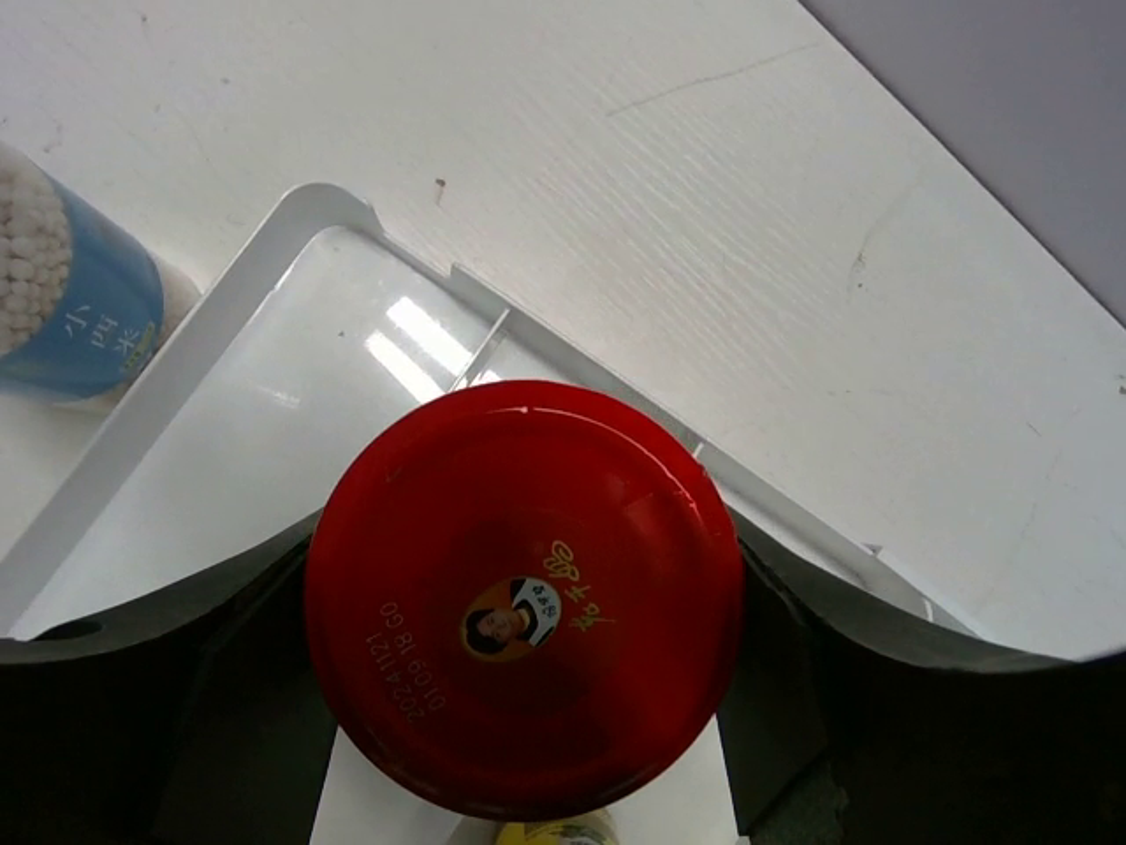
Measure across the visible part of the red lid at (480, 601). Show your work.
Real span ≈ 6.2 cm
Edge pixels: (307, 601), (741, 601)
Span in the image = 741 − 307 = 434 px
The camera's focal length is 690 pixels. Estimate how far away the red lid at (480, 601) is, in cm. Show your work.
Distance from the camera = focal length × real span / span in the image = 690 × 6.2 / 434 = 9.9 cm
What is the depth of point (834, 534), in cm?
24.3
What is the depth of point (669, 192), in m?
0.277
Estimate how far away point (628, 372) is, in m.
0.269
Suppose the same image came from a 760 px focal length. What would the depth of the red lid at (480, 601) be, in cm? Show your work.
Distance from the camera = focal length × real span / span in the image = 760 × 6.2 / 434 = 10.9 cm
